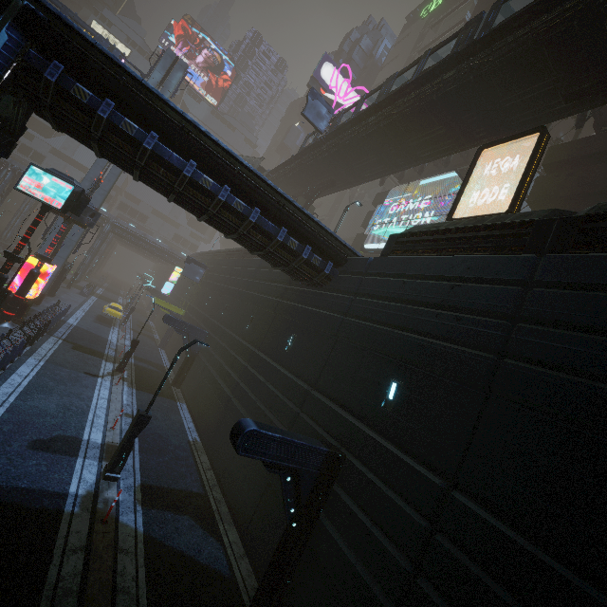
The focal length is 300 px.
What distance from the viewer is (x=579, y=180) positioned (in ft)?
60.3

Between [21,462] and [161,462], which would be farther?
[161,462]

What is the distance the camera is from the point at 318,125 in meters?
26.1

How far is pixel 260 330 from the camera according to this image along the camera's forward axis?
1812cm

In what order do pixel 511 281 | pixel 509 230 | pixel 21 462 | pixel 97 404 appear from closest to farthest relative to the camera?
pixel 511 281 < pixel 509 230 < pixel 21 462 < pixel 97 404

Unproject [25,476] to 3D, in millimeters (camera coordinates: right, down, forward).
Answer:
(-8477, 5271, 9242)

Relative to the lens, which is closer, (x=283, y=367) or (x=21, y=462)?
(x=21, y=462)

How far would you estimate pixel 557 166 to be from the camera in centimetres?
2047

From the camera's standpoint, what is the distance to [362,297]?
484 inches

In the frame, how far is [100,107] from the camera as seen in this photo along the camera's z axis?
29.2 feet

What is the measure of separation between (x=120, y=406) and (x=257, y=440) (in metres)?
12.7

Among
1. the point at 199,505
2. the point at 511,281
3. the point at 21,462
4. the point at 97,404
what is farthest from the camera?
the point at 97,404

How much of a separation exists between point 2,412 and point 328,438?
12.4m

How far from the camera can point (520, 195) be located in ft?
34.8

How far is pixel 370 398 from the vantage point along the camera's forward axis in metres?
9.70

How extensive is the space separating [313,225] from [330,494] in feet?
32.6

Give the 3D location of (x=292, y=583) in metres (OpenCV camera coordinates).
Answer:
(-0.32, 8.14, 8.81)

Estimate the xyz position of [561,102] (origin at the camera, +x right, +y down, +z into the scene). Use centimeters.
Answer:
(1242, -964, 1459)

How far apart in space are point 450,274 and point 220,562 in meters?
11.6

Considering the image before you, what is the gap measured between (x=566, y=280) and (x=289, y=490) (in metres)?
8.68

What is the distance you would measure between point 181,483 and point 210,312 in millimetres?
17083

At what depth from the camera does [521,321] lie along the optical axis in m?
7.35

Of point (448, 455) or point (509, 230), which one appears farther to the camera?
point (509, 230)
